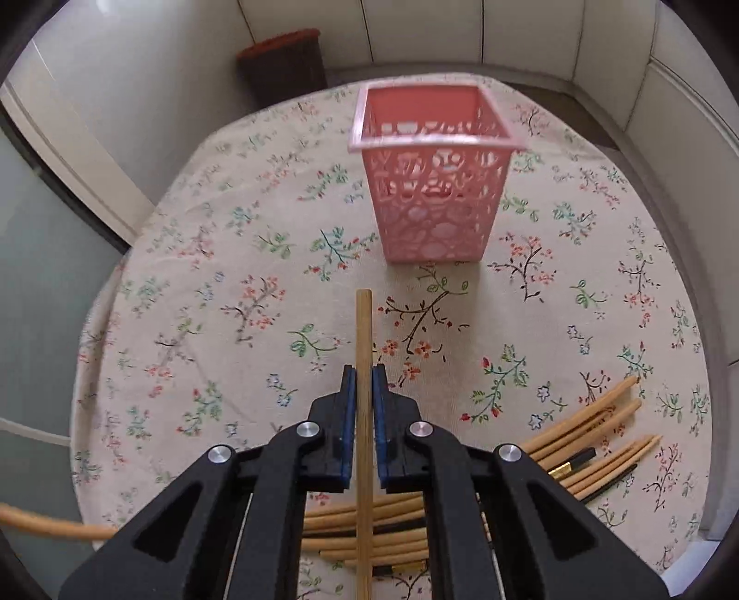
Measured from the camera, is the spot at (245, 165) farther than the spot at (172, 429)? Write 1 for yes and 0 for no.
1
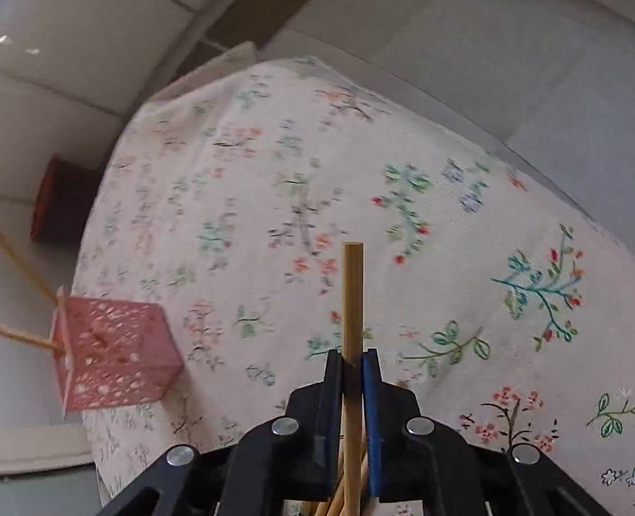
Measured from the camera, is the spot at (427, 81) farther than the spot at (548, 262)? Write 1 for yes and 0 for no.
1
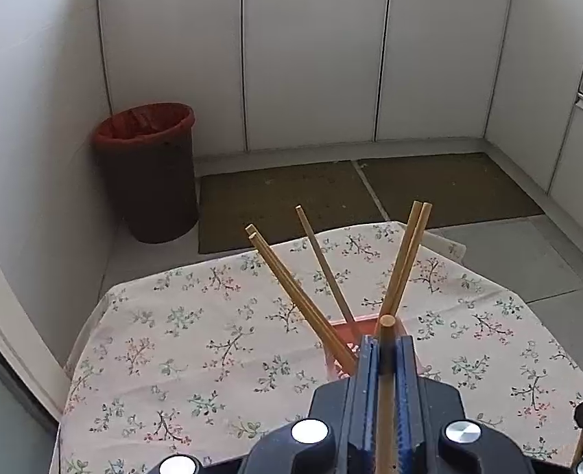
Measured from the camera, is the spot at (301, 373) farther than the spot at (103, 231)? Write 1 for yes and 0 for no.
0
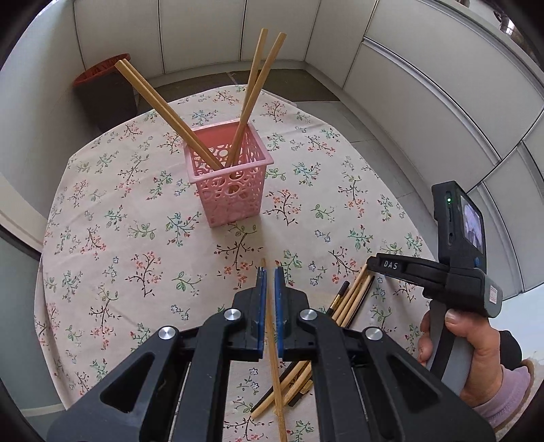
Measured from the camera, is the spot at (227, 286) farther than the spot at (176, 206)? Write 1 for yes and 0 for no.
0
